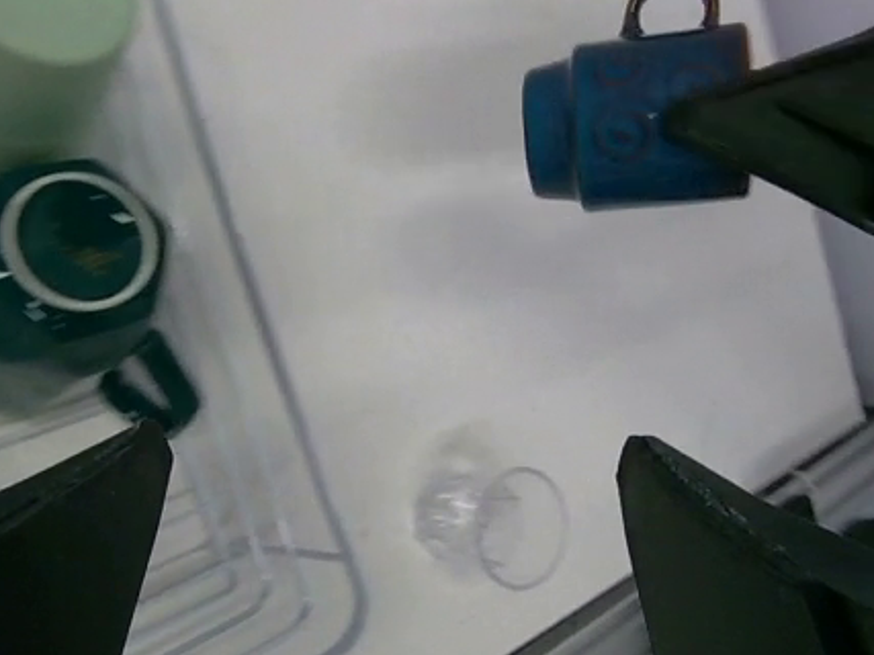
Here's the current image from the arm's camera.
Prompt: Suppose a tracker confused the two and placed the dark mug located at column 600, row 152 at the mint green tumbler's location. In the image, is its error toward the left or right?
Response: left

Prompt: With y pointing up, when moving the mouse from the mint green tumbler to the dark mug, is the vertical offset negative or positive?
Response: negative

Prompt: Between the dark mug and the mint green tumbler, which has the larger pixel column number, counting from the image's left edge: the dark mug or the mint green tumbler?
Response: the dark mug

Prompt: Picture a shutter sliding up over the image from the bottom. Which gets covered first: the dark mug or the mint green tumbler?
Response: the dark mug

